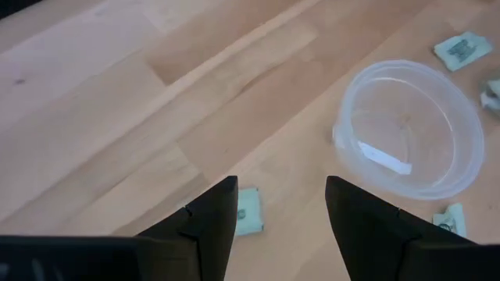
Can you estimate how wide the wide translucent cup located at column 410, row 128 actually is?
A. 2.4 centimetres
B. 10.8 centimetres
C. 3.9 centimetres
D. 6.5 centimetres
B

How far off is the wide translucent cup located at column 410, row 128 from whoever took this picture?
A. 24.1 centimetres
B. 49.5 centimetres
A

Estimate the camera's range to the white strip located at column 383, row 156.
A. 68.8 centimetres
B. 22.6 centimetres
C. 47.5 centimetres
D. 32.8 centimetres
B

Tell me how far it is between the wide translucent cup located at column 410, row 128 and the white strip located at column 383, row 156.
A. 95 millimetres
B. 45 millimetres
B

